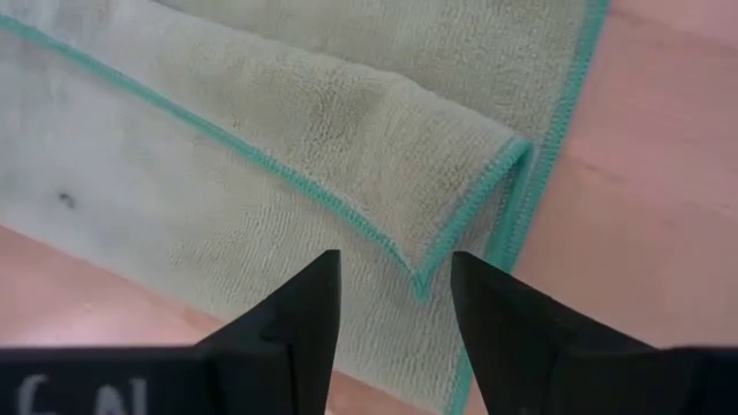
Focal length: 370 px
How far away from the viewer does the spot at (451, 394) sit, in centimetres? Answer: roughly 14.4cm
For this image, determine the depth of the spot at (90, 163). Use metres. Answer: roughly 0.194m
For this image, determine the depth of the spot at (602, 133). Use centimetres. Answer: roughly 12.3cm
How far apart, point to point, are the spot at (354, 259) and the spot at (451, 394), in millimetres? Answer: roughly 64mm
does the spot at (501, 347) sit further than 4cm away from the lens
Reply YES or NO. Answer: YES
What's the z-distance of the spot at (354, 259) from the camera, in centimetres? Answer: roughly 15.2cm
